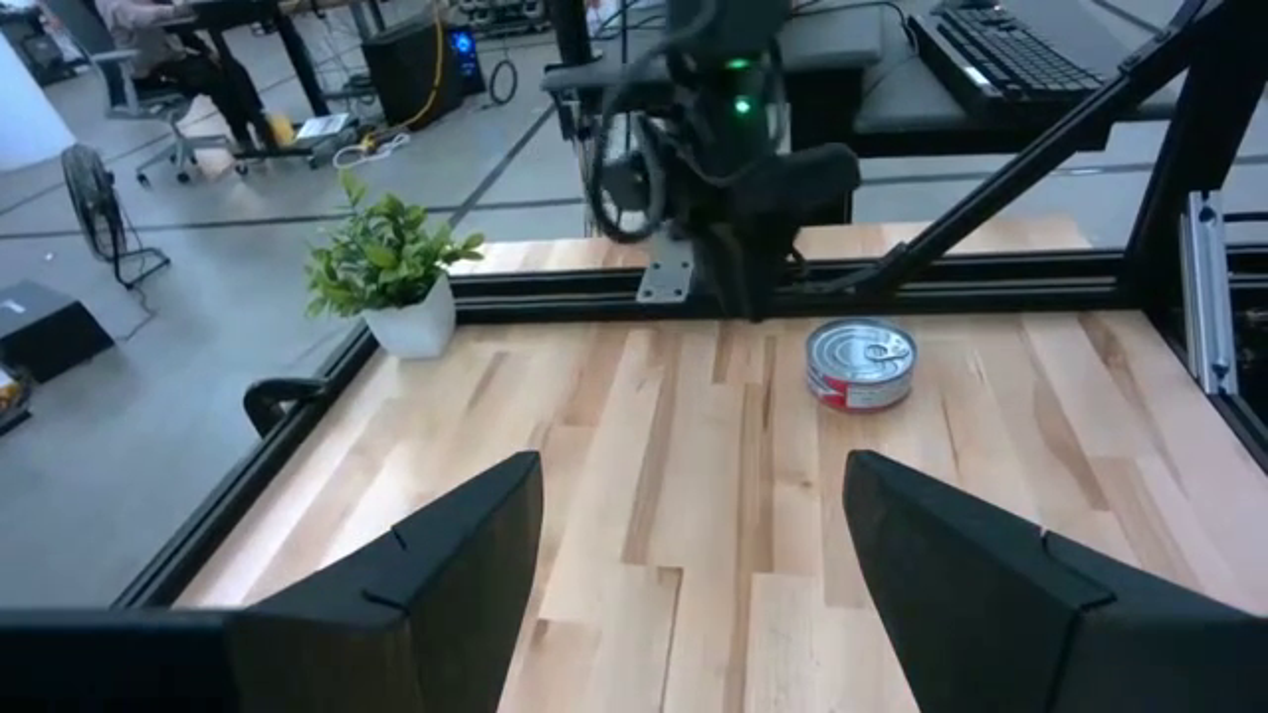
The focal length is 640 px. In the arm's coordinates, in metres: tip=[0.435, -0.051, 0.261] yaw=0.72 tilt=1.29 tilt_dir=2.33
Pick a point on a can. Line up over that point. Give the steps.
Can: pixel (860, 353)
Going straight down, the gripper lands: below the picture
Gap right in the picture: about 0.132 m
Gap up in the picture: about 0.340 m
Picture right, in the arm's axes = (cos(yaw), sin(yaw)) = (cos(0.72), sin(0.72)) = (0.752, 0.659)
Picture up, in the arm's axes = (-sin(yaw), cos(yaw)) = (-0.659, 0.752)
Move = gap right * picture right + gap up * picture up = 0.132 * (0.752, 0.659) + 0.340 * (-0.659, 0.752) = (-0.125, 0.343) m
New position = tip + move = (0.435, -0.051) + (-0.125, 0.343) = (0.310, 0.292) m
Distance to move = sqrt((-0.125)^2 + 0.343^2) = 0.365 m
Lined up to begin with (within 0.02 m)? 0.365 >= 0.02, so no
